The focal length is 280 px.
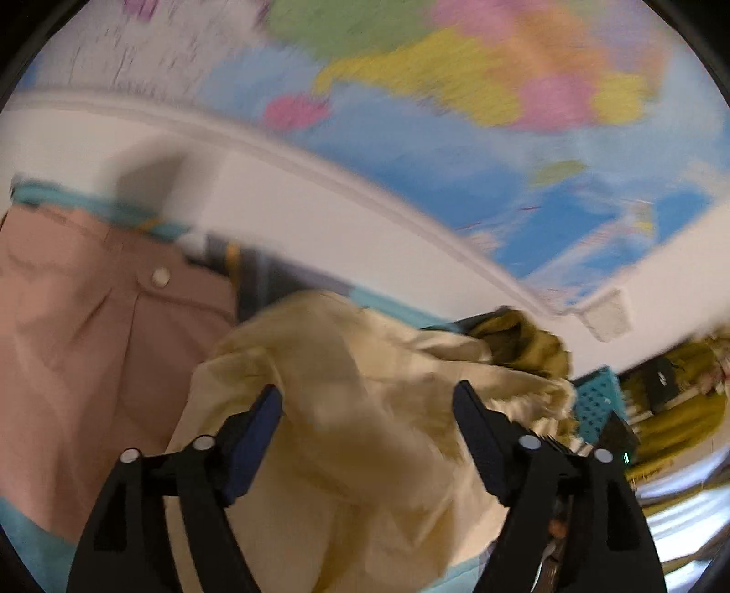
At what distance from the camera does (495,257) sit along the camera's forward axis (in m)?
0.27

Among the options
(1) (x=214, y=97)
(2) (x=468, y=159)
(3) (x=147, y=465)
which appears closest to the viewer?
(3) (x=147, y=465)

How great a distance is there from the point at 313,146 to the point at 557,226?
23.3 cm

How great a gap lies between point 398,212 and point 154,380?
8.66 inches

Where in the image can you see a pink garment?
[91, 342]

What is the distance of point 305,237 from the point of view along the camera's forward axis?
23.7 centimetres

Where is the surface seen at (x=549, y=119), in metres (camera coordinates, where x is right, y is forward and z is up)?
(0.128, 0.129, 0.130)

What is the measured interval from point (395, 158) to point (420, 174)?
23 millimetres

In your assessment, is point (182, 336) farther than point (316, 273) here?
No

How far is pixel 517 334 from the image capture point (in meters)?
0.34

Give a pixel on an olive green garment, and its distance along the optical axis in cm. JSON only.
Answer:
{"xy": [525, 338], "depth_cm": 33.7}

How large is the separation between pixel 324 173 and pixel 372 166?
3.4 centimetres

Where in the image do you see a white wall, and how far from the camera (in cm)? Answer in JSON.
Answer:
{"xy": [283, 205], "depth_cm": 20.5}

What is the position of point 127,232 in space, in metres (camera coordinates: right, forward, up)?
(-0.200, 0.171, 0.065)

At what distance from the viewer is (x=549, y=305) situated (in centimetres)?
34.6

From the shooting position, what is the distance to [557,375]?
40.9 cm

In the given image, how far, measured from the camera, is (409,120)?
0.482 feet

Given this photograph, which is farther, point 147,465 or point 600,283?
point 600,283

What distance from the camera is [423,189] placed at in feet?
0.65

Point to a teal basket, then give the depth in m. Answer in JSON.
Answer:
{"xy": [598, 402], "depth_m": 0.668}

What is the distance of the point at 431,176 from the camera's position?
185mm

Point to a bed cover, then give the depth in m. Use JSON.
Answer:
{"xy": [260, 274], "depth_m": 0.255}
